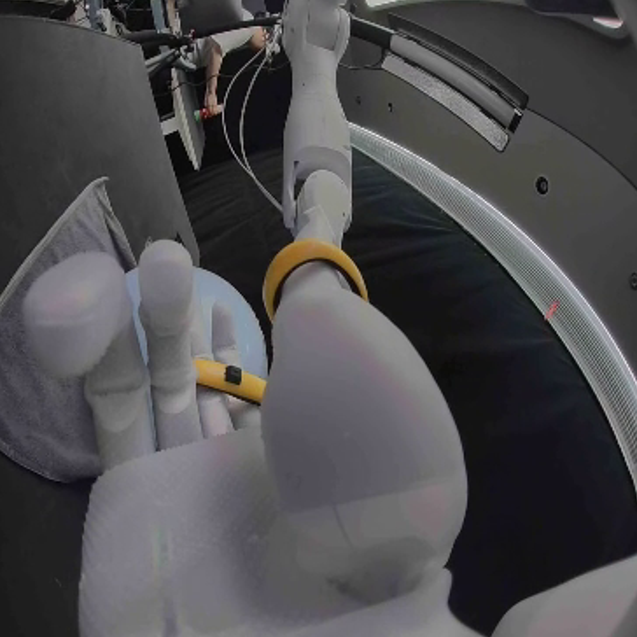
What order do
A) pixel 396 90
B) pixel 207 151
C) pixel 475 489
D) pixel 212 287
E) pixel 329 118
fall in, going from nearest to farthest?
pixel 212 287 < pixel 329 118 < pixel 475 489 < pixel 396 90 < pixel 207 151

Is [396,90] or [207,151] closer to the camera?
[396,90]

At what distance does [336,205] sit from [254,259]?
107.2 centimetres

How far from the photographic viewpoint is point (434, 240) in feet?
4.714

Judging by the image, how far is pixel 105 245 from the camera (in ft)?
0.696

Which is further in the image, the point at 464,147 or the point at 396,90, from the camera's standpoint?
the point at 396,90

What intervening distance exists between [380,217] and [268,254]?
81.3 centimetres

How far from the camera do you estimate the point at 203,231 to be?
4.934ft

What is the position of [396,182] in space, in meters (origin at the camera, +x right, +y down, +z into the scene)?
(0.706, -0.946, 1.913)

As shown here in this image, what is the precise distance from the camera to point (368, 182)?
6.253ft

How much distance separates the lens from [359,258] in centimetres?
132.5

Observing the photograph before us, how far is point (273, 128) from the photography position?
8.012 feet

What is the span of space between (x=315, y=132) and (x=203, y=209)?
1750 mm

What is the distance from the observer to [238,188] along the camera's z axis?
1.884 metres

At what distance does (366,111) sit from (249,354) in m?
2.619

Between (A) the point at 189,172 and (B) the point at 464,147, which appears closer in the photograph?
(B) the point at 464,147

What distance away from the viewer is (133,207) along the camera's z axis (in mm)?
308

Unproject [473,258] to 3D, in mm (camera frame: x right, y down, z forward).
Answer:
(1004, -303, 1341)

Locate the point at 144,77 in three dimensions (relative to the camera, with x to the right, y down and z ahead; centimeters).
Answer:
(-42.6, -50.6, 37.3)

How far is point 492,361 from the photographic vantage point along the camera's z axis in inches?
37.05

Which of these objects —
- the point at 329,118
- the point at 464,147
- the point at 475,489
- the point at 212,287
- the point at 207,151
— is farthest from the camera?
the point at 207,151

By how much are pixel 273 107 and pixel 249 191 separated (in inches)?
48.00

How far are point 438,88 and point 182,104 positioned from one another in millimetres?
1407
